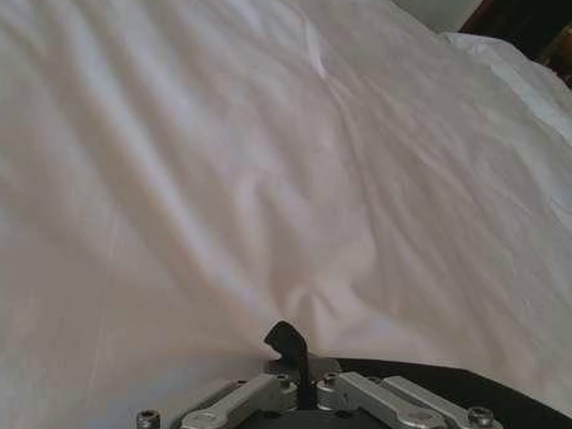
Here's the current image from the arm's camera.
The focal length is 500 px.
**Roughly how far is point [70, 218] from point [220, 191] in the actual scene (cm)? Digits only.**
9

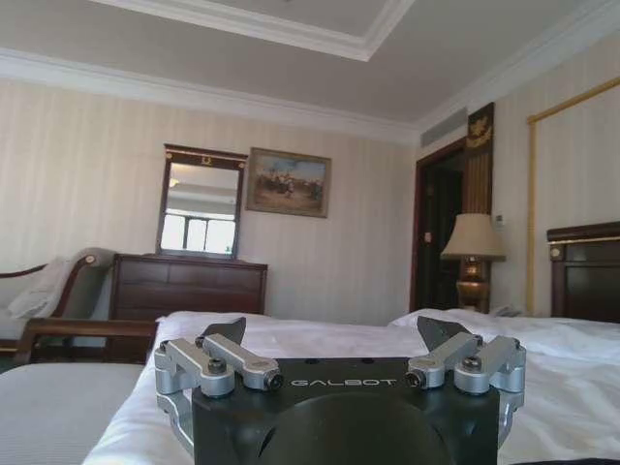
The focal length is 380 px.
**Roughly how far is point [175, 119] from point [73, 308] in the actual scene (cm)? Digits only.**
184

